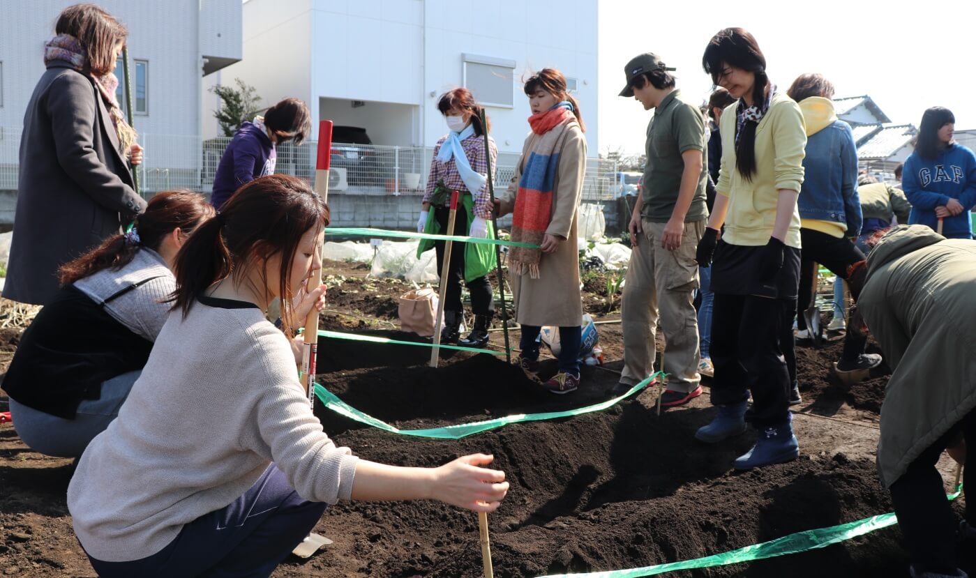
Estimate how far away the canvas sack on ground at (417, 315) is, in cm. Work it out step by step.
Edges: (421, 288), (422, 337)
Physical span: about 35.9 cm
Span in the image = sqrt((422 - 421)^2 + (337 - 288)^2) = 49 px
Focal length: about 830 px
Distance from the camera = focal length * physical span / span in the image = 830 * 35.9 / 49 = 608.1 cm
